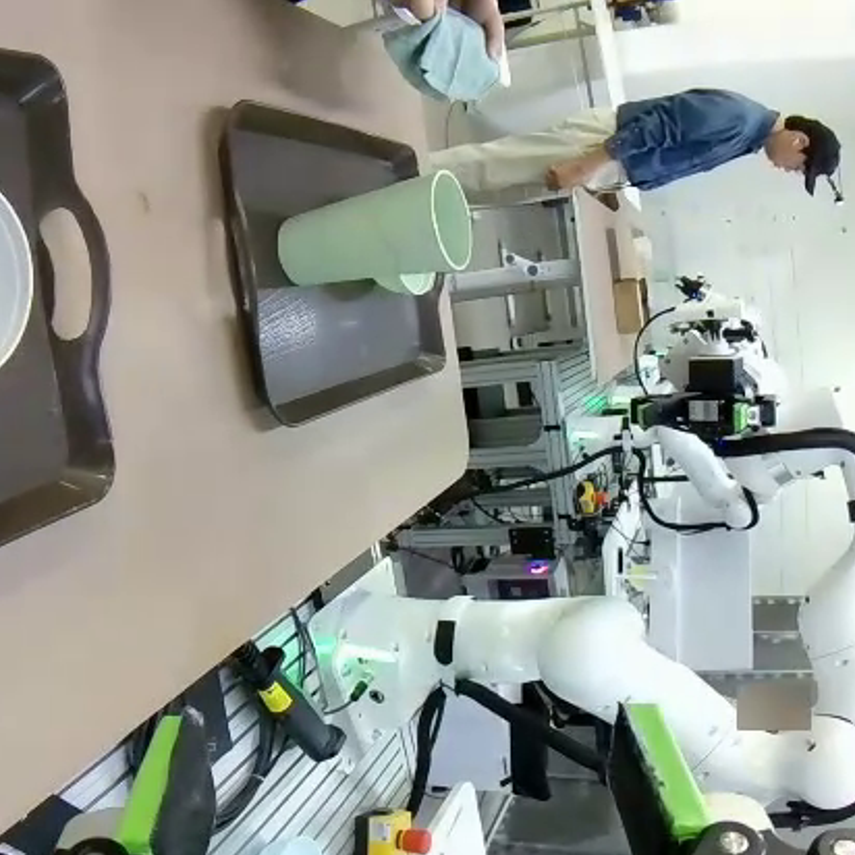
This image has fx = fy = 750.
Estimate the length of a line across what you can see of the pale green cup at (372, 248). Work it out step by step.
Physical size ≈ 17.0 cm
Endpoints: (289, 276), (469, 218)
Apparent size = sqrt((469 - 289)^2 + (276 - 218)^2) = 189 px
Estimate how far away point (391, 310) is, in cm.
85.7
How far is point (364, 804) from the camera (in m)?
1.05
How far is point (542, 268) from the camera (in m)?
2.27
